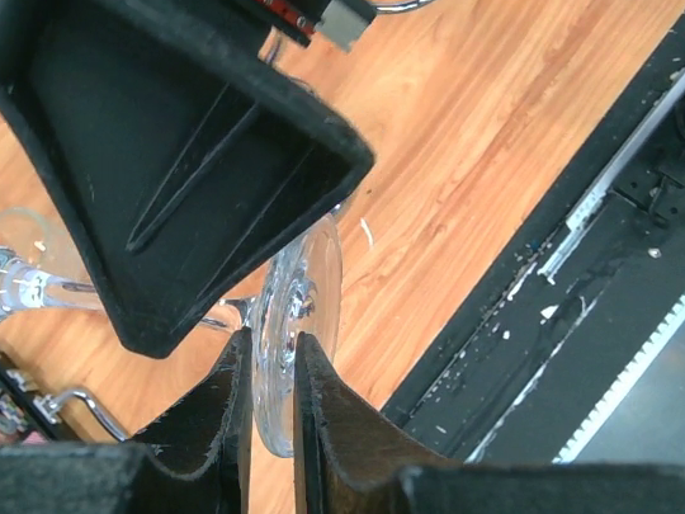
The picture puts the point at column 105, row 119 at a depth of 9.8 cm.
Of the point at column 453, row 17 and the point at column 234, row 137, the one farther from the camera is the point at column 453, row 17.
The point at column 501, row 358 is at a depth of 51.6 cm.
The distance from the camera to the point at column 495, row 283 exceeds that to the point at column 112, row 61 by 43.8 cm.
